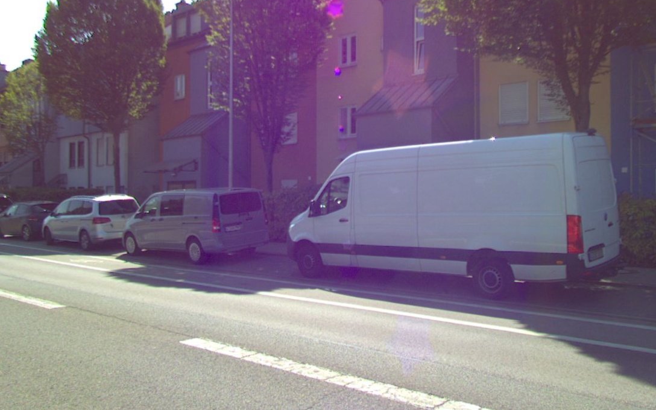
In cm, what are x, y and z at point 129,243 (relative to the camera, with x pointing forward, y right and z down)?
(1784, -584, 111)

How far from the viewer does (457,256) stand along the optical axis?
34.0 feet

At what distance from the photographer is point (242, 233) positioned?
50.9 ft

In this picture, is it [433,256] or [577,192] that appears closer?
[577,192]

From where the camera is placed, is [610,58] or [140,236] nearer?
[610,58]

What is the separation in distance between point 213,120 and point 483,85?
12.3 m

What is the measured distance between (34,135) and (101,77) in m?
15.2

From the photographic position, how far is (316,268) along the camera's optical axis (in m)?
12.8

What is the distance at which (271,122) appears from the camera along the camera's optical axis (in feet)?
71.8

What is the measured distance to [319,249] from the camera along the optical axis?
12666mm

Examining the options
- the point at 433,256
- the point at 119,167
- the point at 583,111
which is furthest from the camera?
the point at 119,167

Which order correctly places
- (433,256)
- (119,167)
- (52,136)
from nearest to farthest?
(433,256), (119,167), (52,136)

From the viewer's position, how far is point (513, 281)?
9768mm

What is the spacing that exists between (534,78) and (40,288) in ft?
46.9

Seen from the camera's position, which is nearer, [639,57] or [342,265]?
[342,265]

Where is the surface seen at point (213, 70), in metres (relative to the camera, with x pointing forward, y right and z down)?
(26.58, -5.06, -5.80)

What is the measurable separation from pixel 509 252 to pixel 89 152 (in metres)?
30.4

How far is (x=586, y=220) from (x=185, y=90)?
24389 millimetres

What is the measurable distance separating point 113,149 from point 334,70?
52.1 feet

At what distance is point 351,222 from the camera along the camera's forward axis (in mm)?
11866

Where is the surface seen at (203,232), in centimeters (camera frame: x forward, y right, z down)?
(1542, -317, 68)

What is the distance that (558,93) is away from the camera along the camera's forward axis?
1738cm

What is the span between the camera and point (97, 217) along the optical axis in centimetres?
1904
